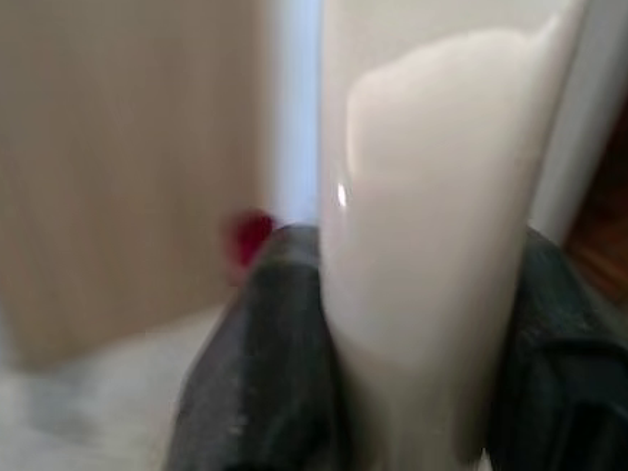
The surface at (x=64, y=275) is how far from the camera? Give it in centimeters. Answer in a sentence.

From the lens, the surface at (x=64, y=275) is about 91.2 cm away.

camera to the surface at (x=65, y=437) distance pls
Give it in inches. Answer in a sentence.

The distance between the lens and the surface at (x=65, y=437) is 35.5 in.

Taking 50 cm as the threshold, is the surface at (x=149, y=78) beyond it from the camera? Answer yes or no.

yes

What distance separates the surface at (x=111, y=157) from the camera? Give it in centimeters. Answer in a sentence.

The surface at (x=111, y=157) has a depth from the camera of 85.0 cm.

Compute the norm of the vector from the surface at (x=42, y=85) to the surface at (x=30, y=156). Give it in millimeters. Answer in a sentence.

The vector from the surface at (x=42, y=85) to the surface at (x=30, y=156) has a length of 97 mm.

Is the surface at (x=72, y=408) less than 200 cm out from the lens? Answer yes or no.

yes

